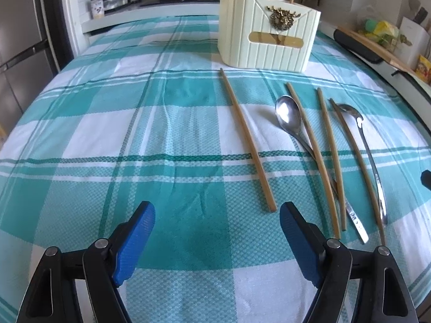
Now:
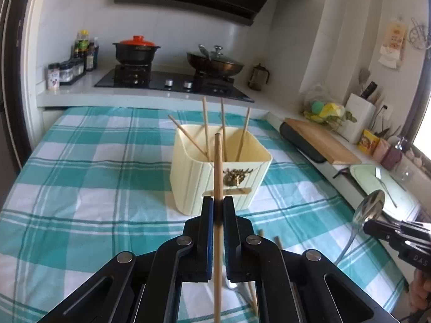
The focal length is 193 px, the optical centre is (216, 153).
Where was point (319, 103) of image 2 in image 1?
[372, 21]
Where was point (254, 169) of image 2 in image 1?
[301, 14]
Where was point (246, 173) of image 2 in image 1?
[294, 17]
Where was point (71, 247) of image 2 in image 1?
[99, 95]
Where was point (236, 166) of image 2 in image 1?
[281, 5]
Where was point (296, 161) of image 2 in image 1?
[352, 60]
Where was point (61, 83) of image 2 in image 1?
[105, 11]
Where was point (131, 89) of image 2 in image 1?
[178, 2]
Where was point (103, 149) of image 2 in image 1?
[149, 37]
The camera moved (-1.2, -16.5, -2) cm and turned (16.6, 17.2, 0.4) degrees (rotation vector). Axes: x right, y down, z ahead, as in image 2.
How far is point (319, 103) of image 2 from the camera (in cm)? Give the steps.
In image 1: (372, 21)
Lens distortion: too large to triangulate
Estimated depth ≈ 86.1 cm
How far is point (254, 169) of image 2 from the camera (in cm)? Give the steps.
In image 1: (301, 14)
Lens distortion: too large to triangulate
Estimated depth ≈ 31.7 cm
